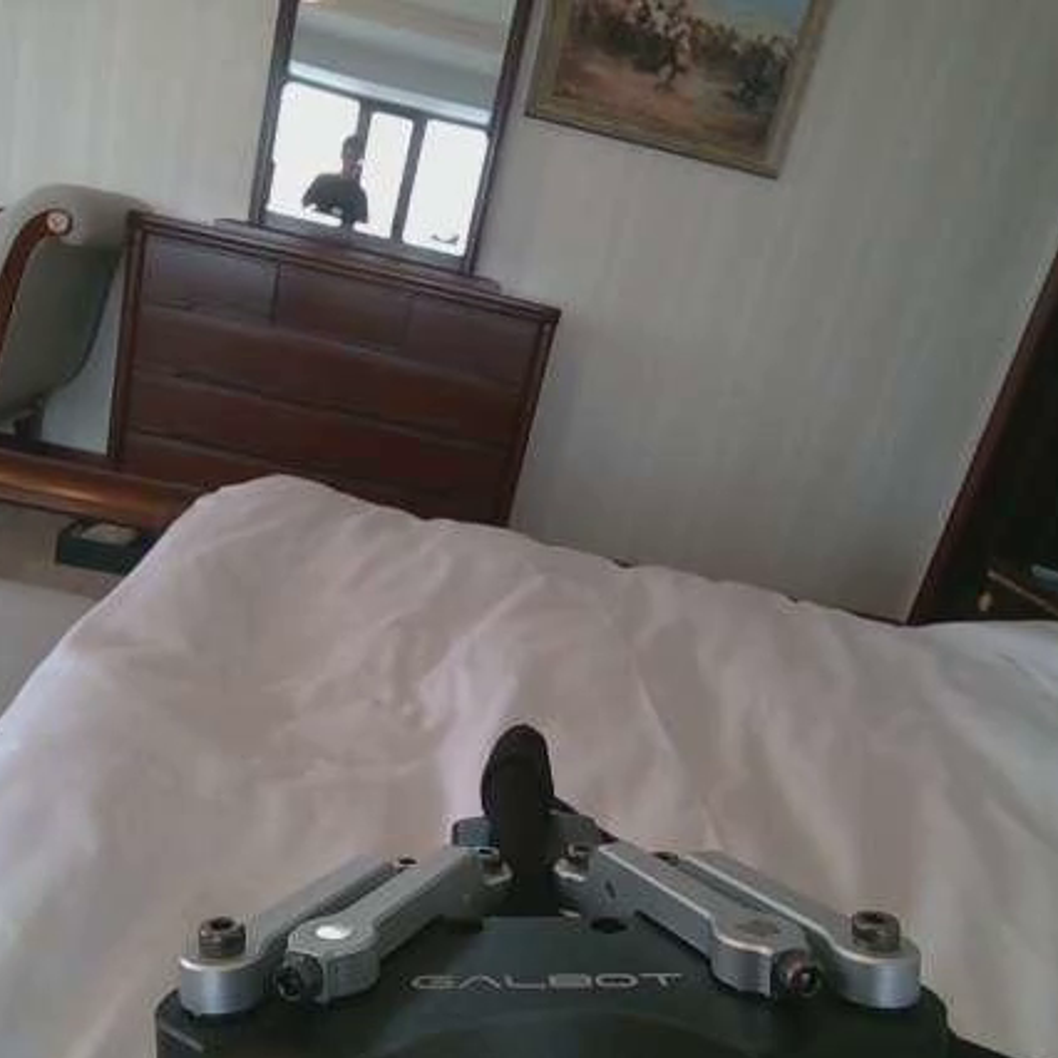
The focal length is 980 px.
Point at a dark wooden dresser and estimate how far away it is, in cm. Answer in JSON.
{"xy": [363, 373], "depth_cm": 269.1}
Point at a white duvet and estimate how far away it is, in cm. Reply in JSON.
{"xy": [291, 694], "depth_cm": 76.7}
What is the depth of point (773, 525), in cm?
341.1
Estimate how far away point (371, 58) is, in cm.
283.2
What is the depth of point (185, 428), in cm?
271.8
